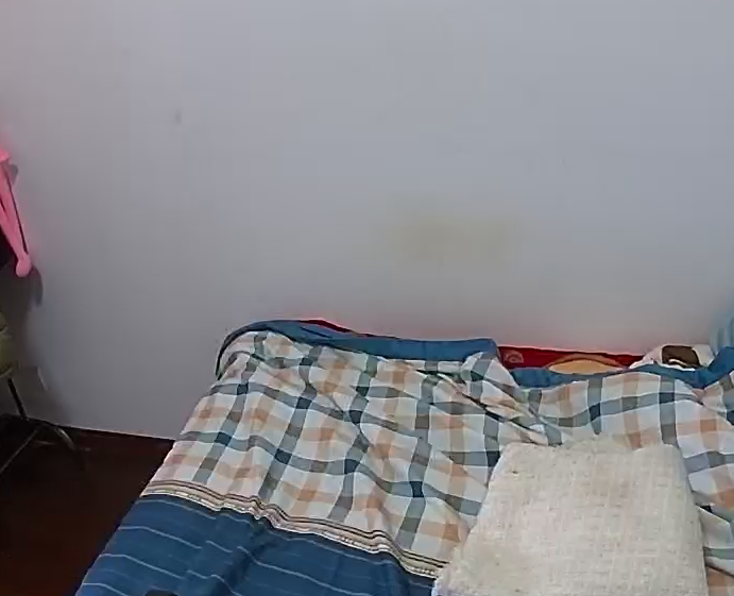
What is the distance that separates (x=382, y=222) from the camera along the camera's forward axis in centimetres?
139.3

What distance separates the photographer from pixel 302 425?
120.9 centimetres

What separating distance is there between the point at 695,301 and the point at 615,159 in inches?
13.62

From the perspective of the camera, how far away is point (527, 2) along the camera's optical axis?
3.636 feet

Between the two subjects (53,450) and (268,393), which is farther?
(53,450)

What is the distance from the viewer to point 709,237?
1.18 metres

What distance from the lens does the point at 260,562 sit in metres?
0.92

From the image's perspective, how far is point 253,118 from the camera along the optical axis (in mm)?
1370

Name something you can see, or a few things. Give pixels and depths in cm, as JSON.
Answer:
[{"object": "checked sheet", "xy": [348, 427], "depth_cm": 120.0}, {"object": "cream knit garment", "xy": [587, 539], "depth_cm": 69.6}]

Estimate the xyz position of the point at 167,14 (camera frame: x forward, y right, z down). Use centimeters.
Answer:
(131.2, -45.3, -63.8)

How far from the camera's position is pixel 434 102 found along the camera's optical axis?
1.25 metres

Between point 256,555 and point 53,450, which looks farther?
point 53,450

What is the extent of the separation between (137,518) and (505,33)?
108.3 cm

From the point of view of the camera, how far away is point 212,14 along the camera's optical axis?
1288 millimetres

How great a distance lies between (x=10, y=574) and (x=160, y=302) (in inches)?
35.37

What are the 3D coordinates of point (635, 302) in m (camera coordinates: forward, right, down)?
(1.286, 0.557, -0.002)

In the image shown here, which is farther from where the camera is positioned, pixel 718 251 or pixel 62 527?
pixel 62 527

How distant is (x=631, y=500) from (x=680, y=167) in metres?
0.71
